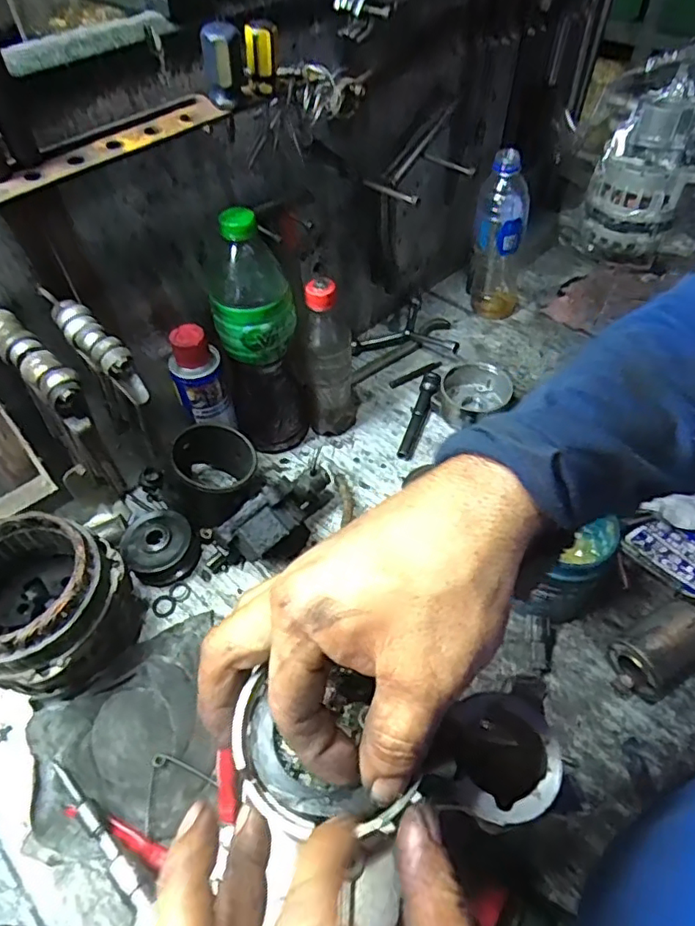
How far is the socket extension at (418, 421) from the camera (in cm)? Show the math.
Edges: (434, 372), (405, 461)
Physical size ≈ 11.0 cm
Size in the image = √((434 - 405)² + (461 - 372)²) = 94 px
Focal length ≈ 580 px
Distance from the camera = focal length · physical size / size in the image = 580 · 11.0 / 94 = 67.9 cm
